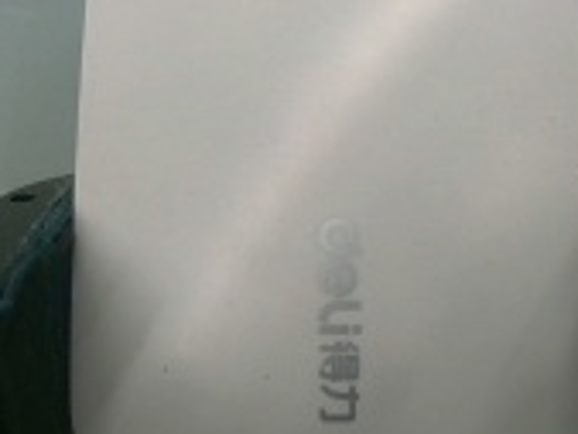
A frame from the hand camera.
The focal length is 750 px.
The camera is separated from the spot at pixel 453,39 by 0.089 meters.
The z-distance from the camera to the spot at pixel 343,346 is 0.087 meters.
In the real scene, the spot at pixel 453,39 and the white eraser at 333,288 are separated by 0.033 meters, point to point.
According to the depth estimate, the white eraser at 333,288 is 0.087 meters from the camera.
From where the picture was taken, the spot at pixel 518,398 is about 0.088 meters away.
